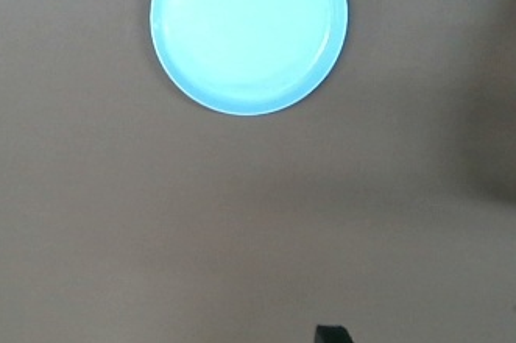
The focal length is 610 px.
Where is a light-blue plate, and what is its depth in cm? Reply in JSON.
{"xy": [250, 3], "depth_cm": 58.4}
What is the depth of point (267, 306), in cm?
65.1
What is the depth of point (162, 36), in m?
0.590
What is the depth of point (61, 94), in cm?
62.2
